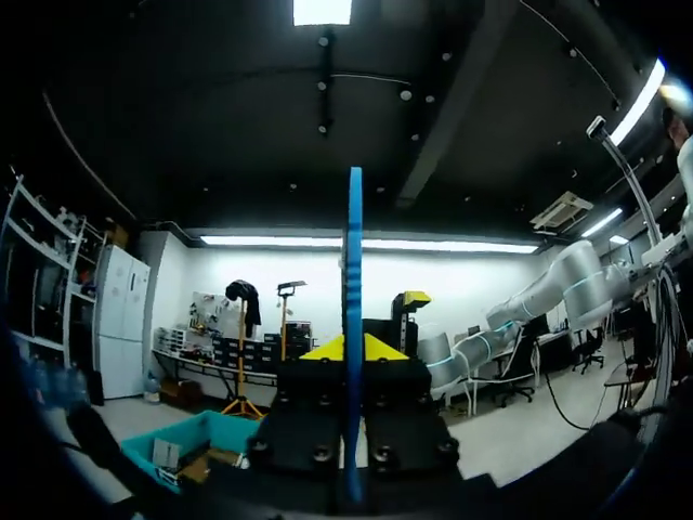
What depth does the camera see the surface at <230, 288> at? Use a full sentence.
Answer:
From where the picture was taken, the surface at <230, 288> is about 2.23 m away.
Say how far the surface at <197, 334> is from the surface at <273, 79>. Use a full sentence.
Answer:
Taking depth into account, the surface at <197, 334> and the surface at <273, 79> are 3.35 m apart.
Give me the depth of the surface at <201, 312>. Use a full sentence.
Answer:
In camera coordinates, the surface at <201, 312> has a depth of 2.80 m.
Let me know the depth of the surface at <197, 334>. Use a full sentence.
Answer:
The range from the camera to the surface at <197, 334> is 2.57 m.
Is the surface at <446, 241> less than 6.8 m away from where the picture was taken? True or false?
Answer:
true
